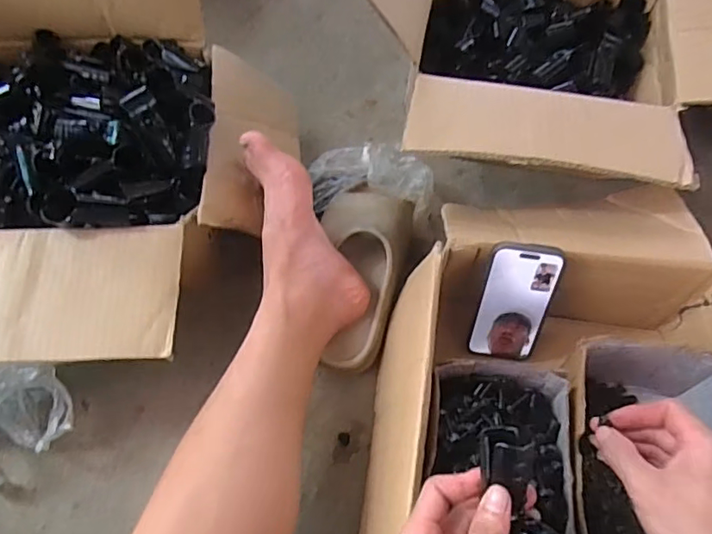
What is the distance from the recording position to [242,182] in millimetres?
612

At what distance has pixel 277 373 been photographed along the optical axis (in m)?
0.49

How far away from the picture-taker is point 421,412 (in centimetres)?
45.6

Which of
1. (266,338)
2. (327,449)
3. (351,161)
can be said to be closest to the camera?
(266,338)

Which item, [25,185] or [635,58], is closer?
[25,185]

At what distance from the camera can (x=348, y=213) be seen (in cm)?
64.2

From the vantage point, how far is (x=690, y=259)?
534 millimetres

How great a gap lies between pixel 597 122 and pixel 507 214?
0.469 ft

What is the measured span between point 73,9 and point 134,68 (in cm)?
14.5

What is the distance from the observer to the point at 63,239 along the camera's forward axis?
0.53m

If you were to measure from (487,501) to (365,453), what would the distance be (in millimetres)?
238

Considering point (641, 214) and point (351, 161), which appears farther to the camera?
point (351, 161)

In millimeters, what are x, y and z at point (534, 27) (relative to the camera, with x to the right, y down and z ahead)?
(257, -343, 779)

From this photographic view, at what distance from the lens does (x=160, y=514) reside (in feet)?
1.29

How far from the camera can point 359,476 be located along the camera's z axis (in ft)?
1.82

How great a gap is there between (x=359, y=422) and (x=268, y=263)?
0.645ft

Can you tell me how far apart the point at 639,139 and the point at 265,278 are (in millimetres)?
429

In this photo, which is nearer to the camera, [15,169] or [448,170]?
[15,169]

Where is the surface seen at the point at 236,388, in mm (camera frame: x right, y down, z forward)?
(-105, 106, 476)

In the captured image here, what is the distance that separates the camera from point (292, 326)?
0.53 metres

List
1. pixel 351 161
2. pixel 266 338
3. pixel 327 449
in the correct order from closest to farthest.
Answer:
pixel 266 338, pixel 327 449, pixel 351 161

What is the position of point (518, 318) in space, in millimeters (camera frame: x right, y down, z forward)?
(172, 54, 576)

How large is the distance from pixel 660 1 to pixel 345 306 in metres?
0.63
